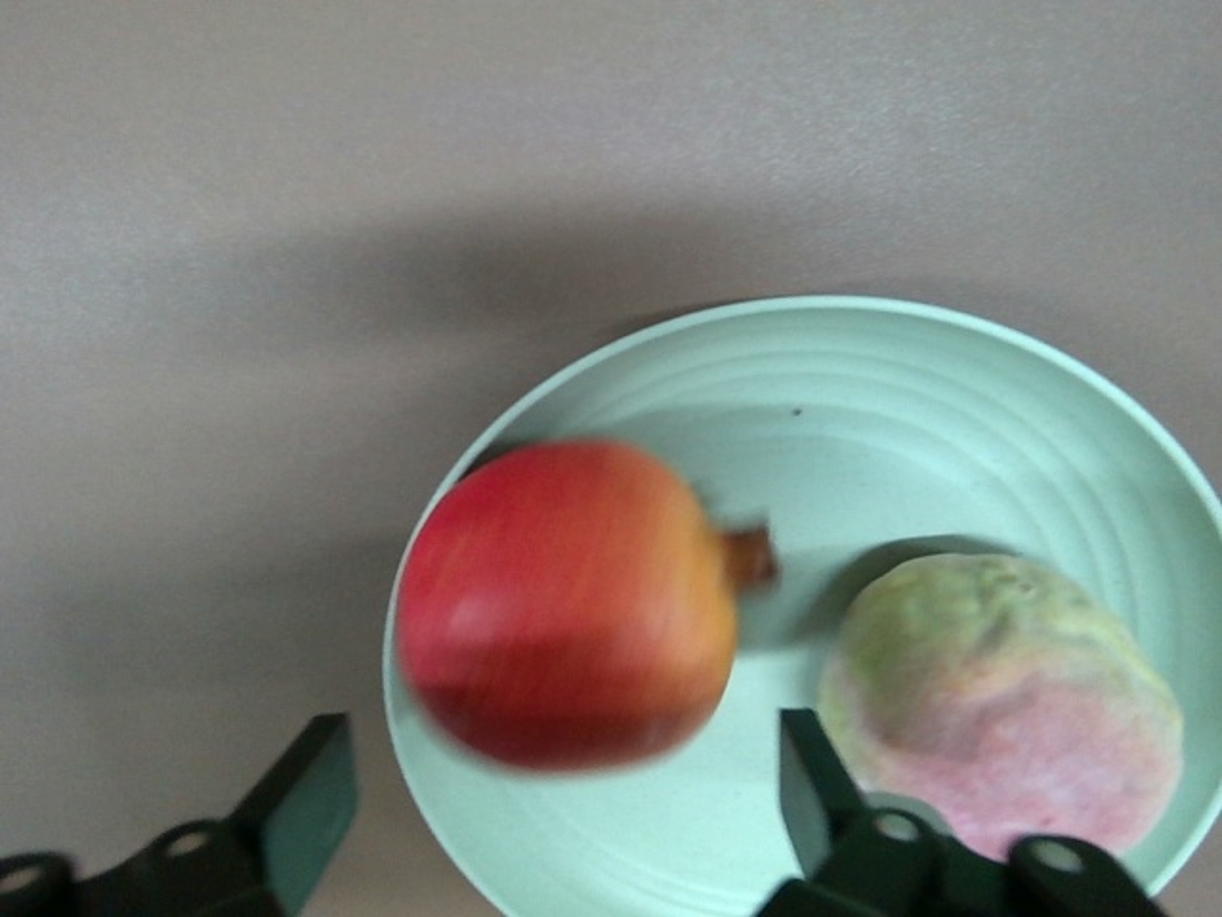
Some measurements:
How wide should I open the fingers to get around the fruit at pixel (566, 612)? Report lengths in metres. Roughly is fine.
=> 0.08
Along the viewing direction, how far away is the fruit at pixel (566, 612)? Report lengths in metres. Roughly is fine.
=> 0.16
